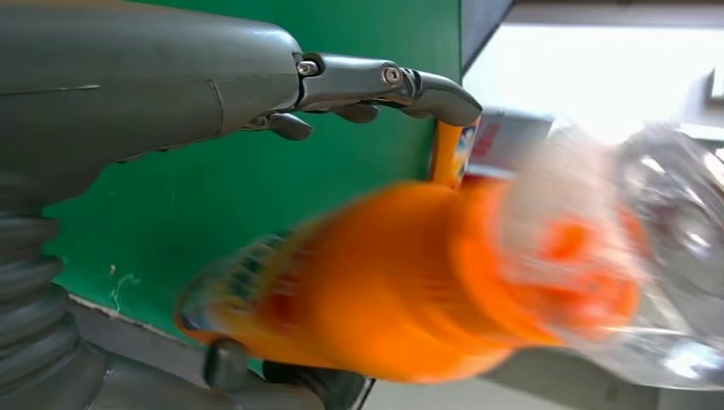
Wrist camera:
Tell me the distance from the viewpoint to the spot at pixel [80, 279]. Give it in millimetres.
210
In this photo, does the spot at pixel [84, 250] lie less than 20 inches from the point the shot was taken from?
Yes
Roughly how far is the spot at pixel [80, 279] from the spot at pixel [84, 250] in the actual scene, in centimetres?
1.7
